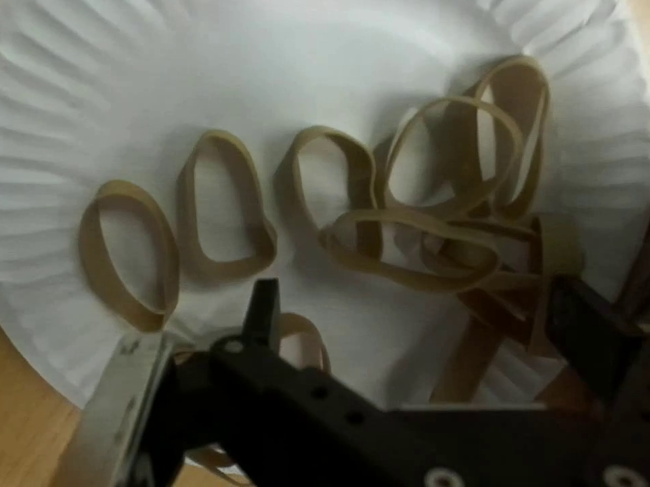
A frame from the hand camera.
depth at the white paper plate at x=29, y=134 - 156 mm
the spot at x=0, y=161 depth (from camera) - 155 mm
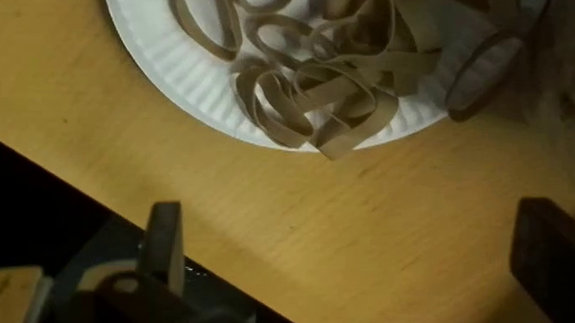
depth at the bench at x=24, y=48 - 356 mm
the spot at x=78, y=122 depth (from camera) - 386 mm
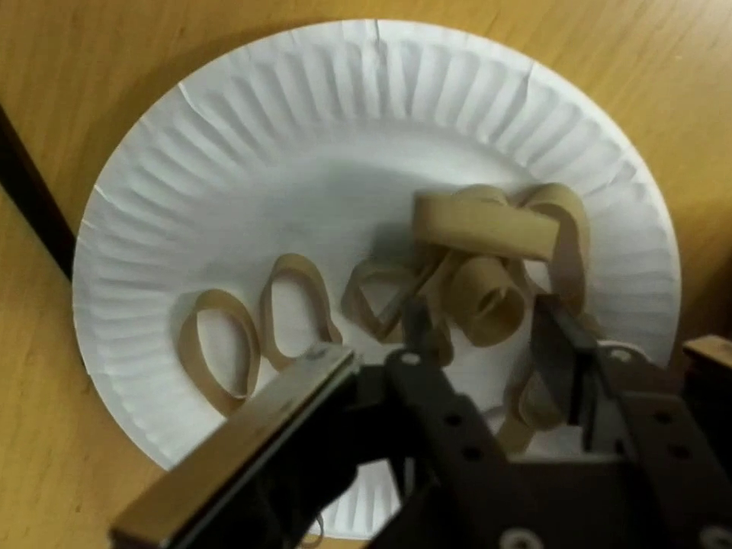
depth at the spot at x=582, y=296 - 202 mm
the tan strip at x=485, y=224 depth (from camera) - 179 mm
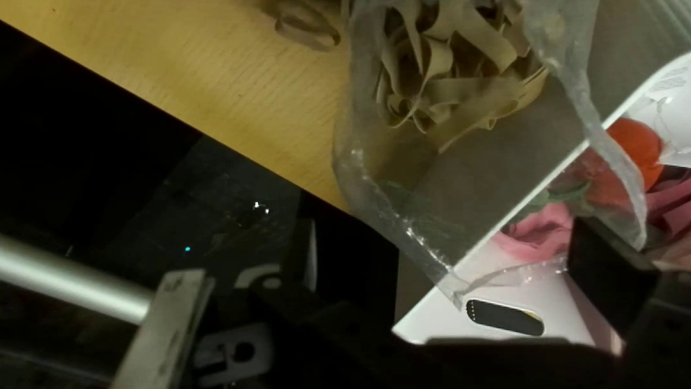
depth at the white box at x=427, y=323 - 515 mm
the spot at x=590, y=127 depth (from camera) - 168 mm
